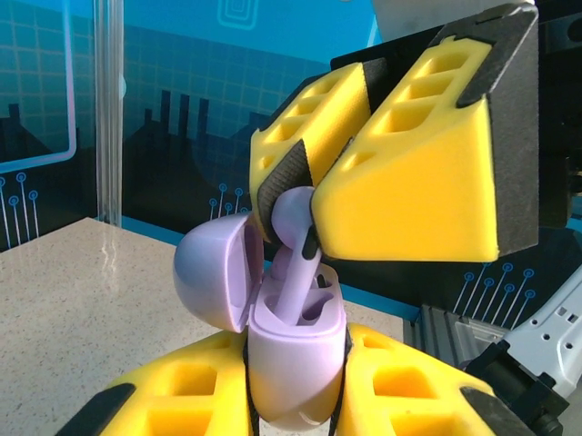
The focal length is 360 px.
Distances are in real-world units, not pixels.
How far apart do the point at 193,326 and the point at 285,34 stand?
1.688 ft

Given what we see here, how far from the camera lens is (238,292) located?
0.238 ft

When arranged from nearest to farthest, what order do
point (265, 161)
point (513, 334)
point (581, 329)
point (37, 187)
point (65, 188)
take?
point (265, 161) < point (581, 329) < point (513, 334) < point (37, 187) < point (65, 188)

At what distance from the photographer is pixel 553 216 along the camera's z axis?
112mm

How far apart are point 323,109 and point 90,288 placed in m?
0.595

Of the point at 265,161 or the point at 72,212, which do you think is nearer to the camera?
the point at 265,161

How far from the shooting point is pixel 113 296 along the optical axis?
1.852 ft

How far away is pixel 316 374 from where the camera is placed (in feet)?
0.211

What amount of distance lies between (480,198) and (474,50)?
3.8 centimetres

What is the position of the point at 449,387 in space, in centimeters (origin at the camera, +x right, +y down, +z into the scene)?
(2.7, 2.9, 6.1)

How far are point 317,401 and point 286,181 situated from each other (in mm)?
50

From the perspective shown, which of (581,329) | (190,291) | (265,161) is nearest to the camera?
(190,291)

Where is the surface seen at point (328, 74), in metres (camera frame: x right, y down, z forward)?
(0.013, -0.048, 0.118)

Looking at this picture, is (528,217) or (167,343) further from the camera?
(167,343)

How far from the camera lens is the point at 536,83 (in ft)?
0.270

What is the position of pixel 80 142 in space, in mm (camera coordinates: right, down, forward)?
(-430, -154, 717)

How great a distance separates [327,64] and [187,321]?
48.8 cm

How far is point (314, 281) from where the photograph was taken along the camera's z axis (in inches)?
3.32

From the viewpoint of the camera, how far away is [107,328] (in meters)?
0.500

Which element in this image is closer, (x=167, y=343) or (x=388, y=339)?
(x=388, y=339)

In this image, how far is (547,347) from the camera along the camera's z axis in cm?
34.1

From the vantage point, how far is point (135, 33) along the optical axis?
69.0cm

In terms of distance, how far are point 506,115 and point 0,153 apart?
0.728 meters
